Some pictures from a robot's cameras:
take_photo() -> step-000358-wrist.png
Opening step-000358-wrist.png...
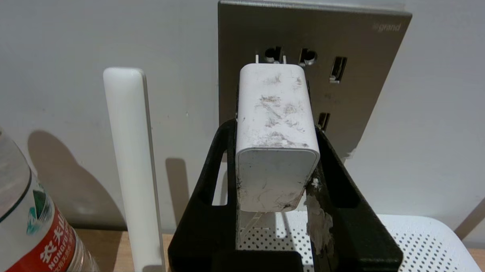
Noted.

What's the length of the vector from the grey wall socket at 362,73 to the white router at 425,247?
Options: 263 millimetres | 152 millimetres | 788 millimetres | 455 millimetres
152 millimetres
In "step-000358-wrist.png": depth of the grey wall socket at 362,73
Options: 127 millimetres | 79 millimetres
127 millimetres
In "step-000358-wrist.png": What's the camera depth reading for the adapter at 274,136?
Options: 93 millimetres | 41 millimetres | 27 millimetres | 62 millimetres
93 millimetres
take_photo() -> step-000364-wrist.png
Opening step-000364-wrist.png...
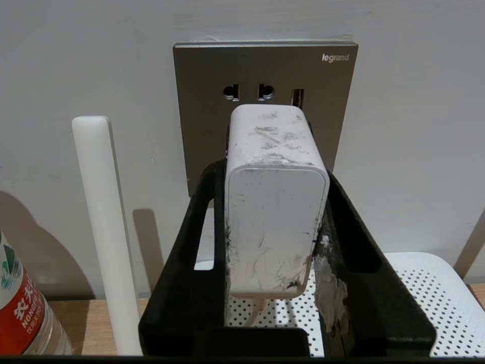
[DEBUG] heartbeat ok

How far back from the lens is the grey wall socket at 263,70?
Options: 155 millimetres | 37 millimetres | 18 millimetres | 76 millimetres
155 millimetres
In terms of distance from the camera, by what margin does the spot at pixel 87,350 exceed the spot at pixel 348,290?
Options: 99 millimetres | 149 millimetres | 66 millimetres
149 millimetres
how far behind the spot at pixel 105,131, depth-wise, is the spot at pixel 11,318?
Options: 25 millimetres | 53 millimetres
25 millimetres
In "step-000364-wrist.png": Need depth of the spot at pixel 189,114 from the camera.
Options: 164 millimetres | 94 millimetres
164 millimetres
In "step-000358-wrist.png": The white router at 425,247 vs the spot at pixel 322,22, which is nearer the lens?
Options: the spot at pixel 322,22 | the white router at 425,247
the spot at pixel 322,22
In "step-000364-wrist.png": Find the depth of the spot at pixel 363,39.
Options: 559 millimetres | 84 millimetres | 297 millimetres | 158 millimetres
158 millimetres
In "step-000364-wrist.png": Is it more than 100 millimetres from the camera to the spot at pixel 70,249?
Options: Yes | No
Yes
